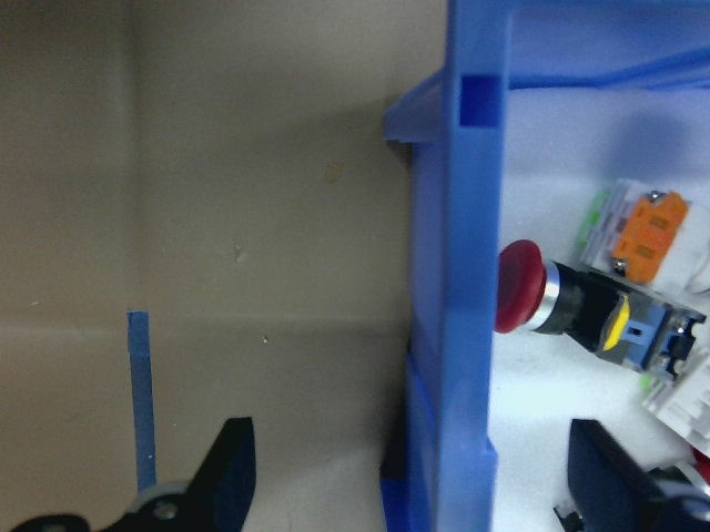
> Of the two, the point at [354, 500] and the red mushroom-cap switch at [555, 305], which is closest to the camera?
The red mushroom-cap switch at [555, 305]
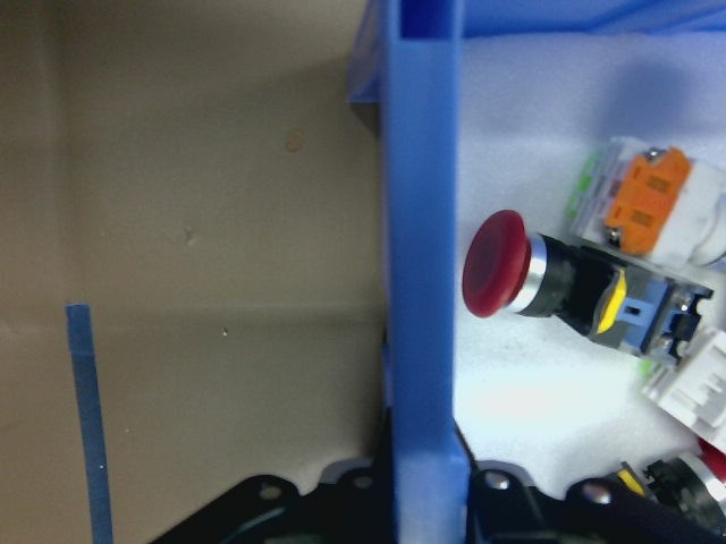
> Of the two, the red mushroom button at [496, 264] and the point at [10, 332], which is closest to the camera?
The red mushroom button at [496, 264]
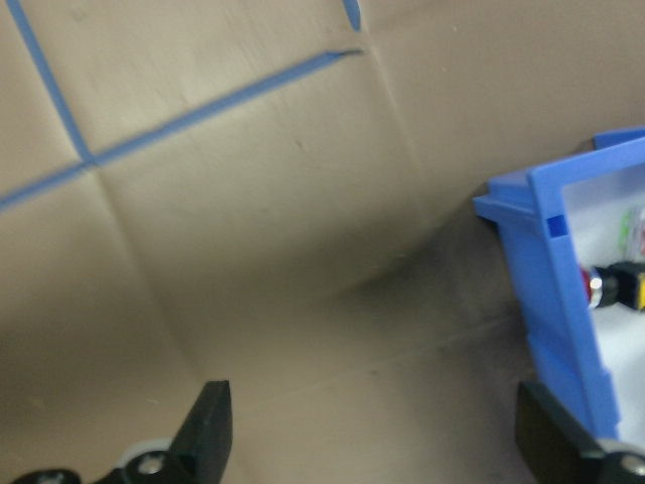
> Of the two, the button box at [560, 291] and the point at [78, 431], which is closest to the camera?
The button box at [560, 291]
